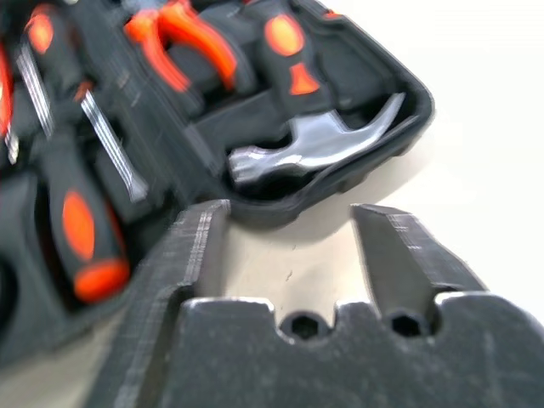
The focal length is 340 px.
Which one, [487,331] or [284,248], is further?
[284,248]

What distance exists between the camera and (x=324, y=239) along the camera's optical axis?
14.6cm

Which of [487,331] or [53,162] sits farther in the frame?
[53,162]

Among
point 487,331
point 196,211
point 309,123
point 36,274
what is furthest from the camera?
point 309,123

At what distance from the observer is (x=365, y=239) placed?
98 mm

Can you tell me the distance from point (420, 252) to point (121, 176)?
0.129 metres

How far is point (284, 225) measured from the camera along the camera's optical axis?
0.150 m

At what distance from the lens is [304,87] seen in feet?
0.543

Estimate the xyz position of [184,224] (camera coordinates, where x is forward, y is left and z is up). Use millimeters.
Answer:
(79, 20, -5)

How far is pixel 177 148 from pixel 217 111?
0.091ft

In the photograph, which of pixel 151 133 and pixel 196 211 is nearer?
pixel 196 211

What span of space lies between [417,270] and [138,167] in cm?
12.7

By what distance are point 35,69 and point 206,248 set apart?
0.578ft

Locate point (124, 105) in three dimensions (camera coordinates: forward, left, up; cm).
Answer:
(16.1, 6.9, 4.7)

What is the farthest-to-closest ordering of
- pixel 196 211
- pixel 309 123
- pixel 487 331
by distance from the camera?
1. pixel 309 123
2. pixel 196 211
3. pixel 487 331

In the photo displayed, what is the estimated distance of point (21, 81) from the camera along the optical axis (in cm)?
18.0

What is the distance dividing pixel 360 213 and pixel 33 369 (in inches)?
5.26

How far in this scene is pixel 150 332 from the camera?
0.200 ft

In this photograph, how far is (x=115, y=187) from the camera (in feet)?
0.492

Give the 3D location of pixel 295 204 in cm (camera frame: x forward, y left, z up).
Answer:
(13.8, -1.1, -0.1)

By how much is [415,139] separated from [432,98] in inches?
0.87

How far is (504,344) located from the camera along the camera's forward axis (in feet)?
0.173

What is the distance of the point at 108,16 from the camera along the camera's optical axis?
18.9 cm
